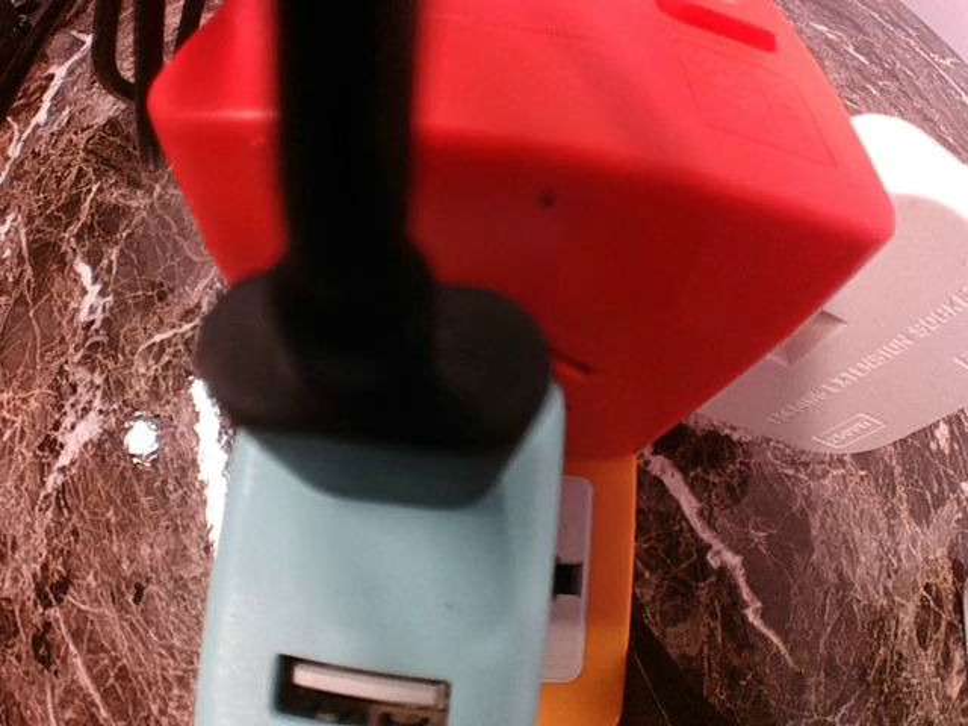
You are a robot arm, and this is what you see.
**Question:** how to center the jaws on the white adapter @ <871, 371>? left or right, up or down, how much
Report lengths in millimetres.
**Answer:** 68 millimetres right and 56 millimetres up.

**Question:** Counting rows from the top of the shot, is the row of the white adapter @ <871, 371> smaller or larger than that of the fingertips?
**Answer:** Smaller.

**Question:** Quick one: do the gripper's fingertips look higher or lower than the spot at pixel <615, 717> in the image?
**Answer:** Higher.

